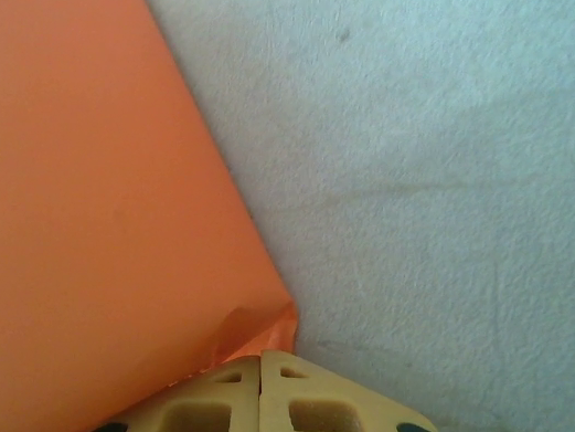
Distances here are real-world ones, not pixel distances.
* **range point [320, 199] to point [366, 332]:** 1.2 in.
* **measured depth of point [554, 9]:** 2.9 in.
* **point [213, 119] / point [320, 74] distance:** 1.3 in.
